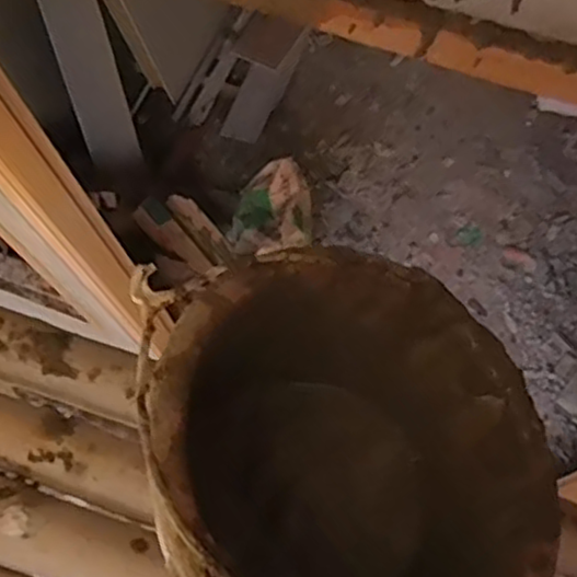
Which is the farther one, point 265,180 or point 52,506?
point 265,180

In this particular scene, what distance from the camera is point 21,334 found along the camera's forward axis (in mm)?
714

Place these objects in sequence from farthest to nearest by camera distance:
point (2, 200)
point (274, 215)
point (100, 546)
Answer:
point (274, 215) > point (2, 200) > point (100, 546)

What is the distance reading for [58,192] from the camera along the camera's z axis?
1434 mm

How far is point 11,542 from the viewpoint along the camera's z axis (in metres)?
0.625

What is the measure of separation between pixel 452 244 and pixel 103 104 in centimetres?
139.3

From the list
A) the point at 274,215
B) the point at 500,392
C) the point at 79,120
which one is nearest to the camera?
the point at 500,392

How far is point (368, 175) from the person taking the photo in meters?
2.919

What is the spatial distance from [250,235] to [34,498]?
1855 millimetres

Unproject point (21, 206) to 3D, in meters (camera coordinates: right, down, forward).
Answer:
(-0.482, -0.149, 1.394)

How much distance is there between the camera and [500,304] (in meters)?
2.873

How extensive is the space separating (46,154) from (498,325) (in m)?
1.992

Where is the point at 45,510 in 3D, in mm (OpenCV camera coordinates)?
(-199, 182, 638)

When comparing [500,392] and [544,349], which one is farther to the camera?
[544,349]

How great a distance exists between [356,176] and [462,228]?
45.5 cm

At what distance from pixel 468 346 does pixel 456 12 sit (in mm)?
234

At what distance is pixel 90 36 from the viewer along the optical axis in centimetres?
263.3

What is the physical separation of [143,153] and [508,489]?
8.470 ft

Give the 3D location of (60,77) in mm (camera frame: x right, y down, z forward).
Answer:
(-778, -725, 2629)

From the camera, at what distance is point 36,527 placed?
624mm

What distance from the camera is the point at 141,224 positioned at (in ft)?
8.605

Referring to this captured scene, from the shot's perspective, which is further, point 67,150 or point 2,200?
point 67,150

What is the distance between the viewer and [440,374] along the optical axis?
50.8cm
